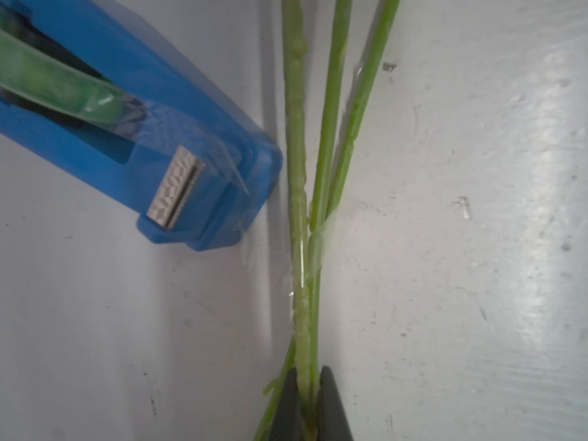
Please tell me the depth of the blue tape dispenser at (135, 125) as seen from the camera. Its depth is about 7.5cm.
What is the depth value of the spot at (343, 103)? It's roughly 9.7cm from the lens.
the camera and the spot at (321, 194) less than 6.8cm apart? No
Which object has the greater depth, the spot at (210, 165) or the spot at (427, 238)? I think the spot at (427, 238).
